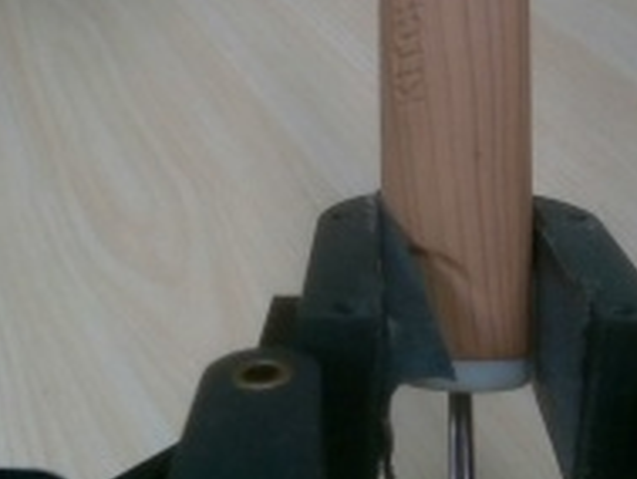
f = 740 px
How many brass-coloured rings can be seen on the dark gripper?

Just one

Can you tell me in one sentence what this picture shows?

A dark gripper holds a wooden handle with a pale collar and a thin metal shaft at its lower end, above a light wood-grain surface.

how much further back is pixel (x=369, y=89) compared to pixel (x=234, y=322)
[inches] Leave out the unit.

1.1

Is the distance from the camera to pixel (x=244, y=166) greater than the distance to the handle located at (x=456, y=55)? Reply YES or NO.

YES.

Camera distance of pixel (x=352, y=305) in inches? Leave out the unit.

3.0

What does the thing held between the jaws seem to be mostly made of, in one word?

Wood

Let me check the distance from pixel (x=244, y=166) to the handle located at (x=456, y=55). [inches] Leave out the unit.

5.0

